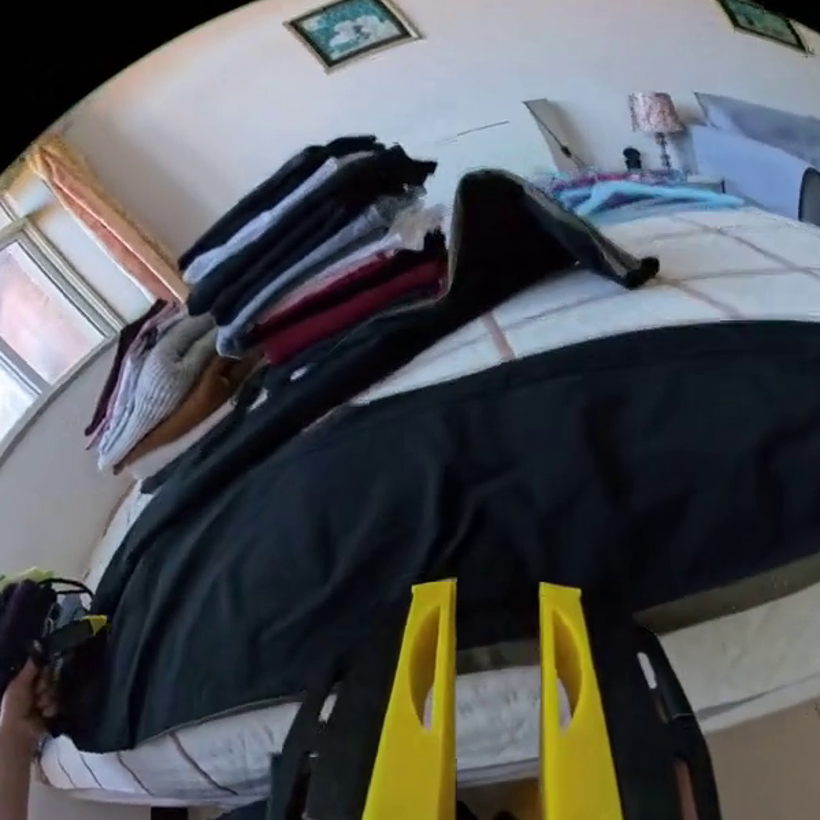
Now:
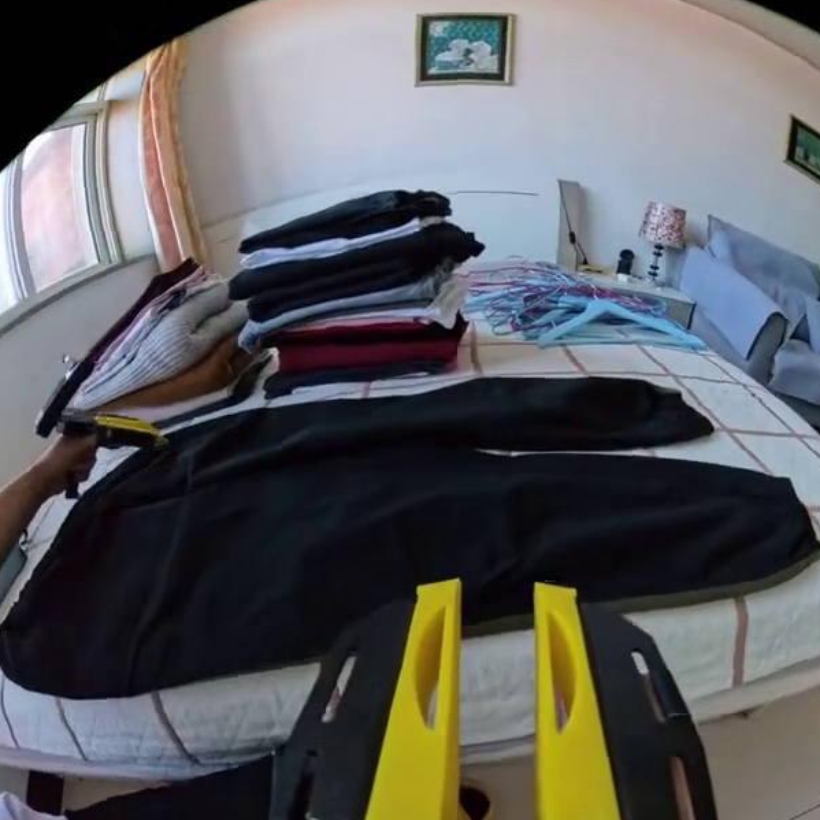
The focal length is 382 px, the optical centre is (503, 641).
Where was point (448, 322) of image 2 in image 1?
[416, 244]
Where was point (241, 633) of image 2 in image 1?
[219, 655]
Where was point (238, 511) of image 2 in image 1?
[220, 518]
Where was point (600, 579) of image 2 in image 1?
[658, 478]
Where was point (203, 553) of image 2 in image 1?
[190, 574]
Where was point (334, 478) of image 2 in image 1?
[305, 449]
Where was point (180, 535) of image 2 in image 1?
[174, 561]
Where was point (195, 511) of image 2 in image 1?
[187, 531]
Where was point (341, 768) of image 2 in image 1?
on the gripper
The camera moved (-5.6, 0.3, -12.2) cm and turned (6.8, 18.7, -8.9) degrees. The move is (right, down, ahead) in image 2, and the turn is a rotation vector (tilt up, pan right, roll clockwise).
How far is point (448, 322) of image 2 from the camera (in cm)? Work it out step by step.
Match in image 1: (416, 244)
Lens distortion: too large to triangulate
Depth ≈ 45.3 cm
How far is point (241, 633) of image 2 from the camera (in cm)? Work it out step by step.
Match in image 1: (219, 655)
Lens distortion: too large to triangulate
Depth ≈ 28.0 cm
